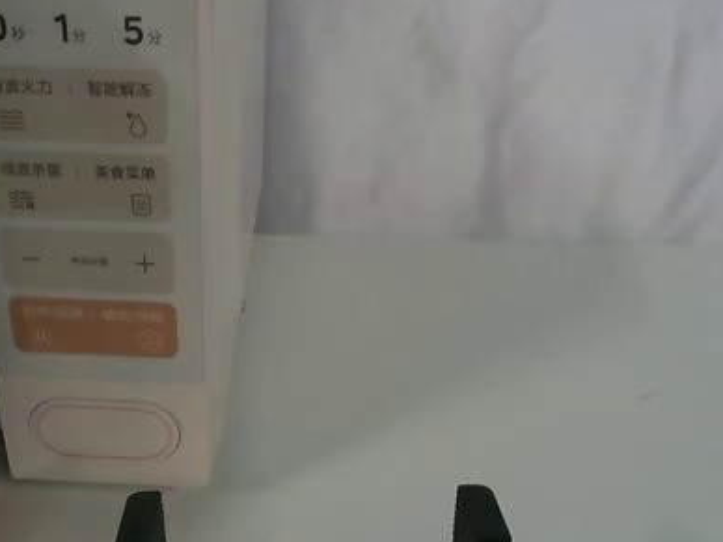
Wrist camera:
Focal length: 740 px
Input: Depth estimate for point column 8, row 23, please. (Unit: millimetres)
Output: About 202 millimetres
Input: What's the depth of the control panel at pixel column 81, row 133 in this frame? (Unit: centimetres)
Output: About 21.8 centimetres
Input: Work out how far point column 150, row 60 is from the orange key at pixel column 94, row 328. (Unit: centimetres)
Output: About 9.7 centimetres
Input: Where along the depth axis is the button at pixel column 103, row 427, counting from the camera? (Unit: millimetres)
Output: About 271 millimetres
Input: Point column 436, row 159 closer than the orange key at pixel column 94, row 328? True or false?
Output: False
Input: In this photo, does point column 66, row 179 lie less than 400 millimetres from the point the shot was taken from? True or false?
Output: True
